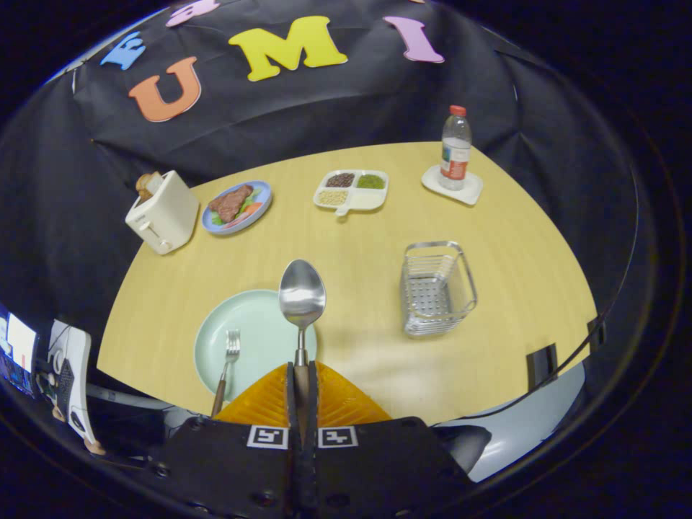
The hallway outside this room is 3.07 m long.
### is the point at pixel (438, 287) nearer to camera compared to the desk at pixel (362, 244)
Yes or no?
Yes

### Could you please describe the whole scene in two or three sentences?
A gripper holds a metal spoon above a light wooden table, seen through a wide-angle lens. On the table are a toaster with bread, plates, a divided dish of food, a bottle with a red cap and a wire basket. Behind it hangs a dark cloth decorated with colourful letters.

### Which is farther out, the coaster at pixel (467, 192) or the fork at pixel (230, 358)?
coaster

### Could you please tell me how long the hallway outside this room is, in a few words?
It is 3.07 m long.

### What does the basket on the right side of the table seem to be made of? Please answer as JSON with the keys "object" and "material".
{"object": "basket", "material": "metal"}

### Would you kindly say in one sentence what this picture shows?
The picture shows a gripper holding a spoon over a table set with dishes, food, a bottle, a toaster and a wire basket.

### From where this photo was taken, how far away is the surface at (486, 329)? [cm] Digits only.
28

